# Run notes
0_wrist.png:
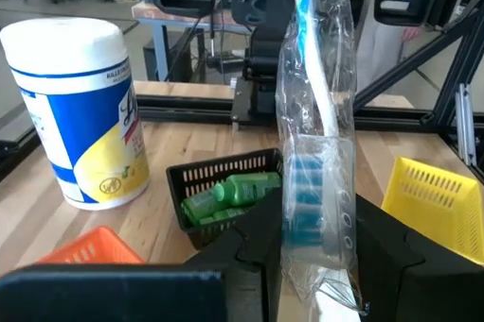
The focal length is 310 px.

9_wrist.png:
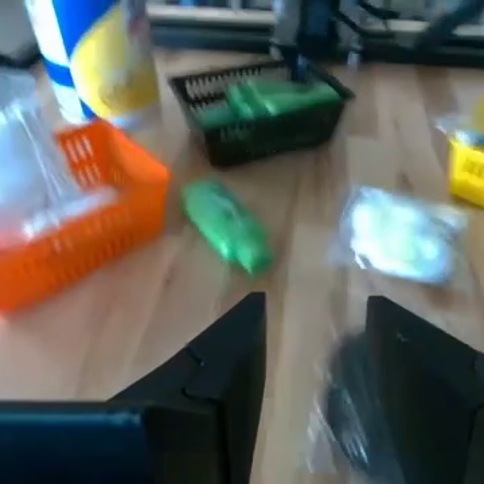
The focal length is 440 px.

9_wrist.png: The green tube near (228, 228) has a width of 4.0 cm.
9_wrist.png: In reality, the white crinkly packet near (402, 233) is 8.7 cm wide.
